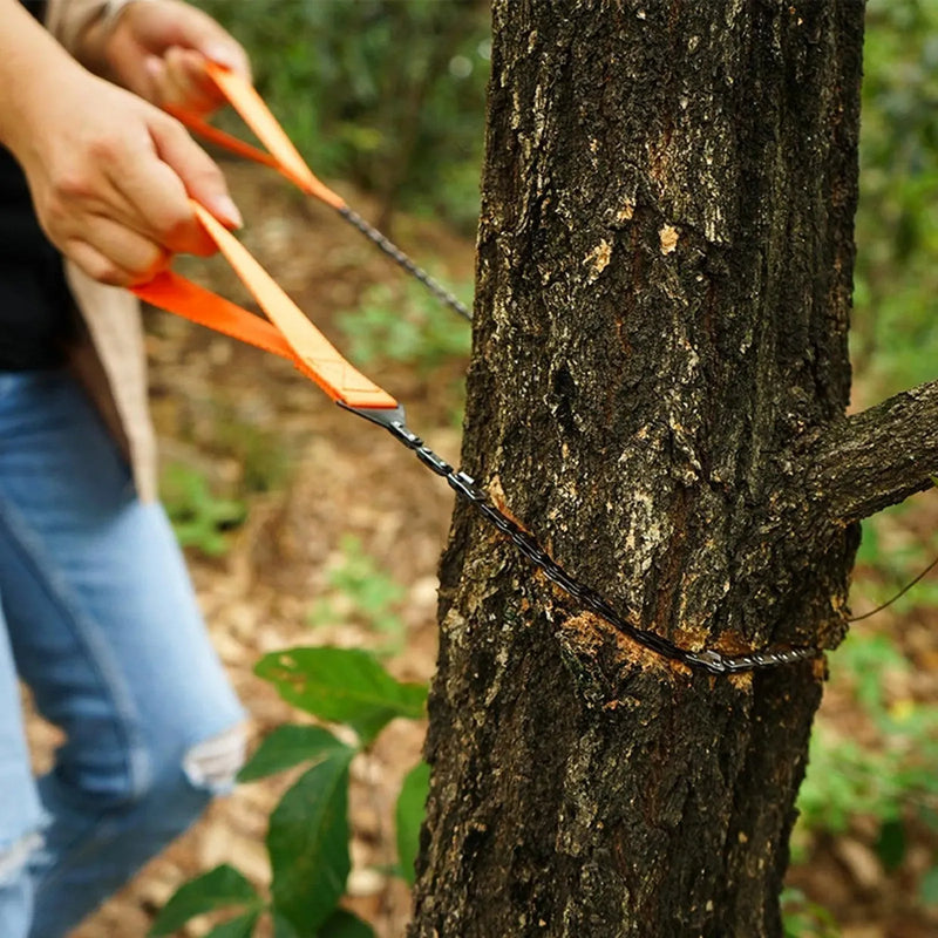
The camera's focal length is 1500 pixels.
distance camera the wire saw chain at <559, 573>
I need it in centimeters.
74.0
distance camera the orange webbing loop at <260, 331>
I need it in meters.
0.808
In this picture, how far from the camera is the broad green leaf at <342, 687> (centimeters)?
96.2
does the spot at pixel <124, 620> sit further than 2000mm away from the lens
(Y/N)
N.
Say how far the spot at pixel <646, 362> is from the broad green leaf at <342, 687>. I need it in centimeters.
34.6
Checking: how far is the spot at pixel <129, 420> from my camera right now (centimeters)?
119.0
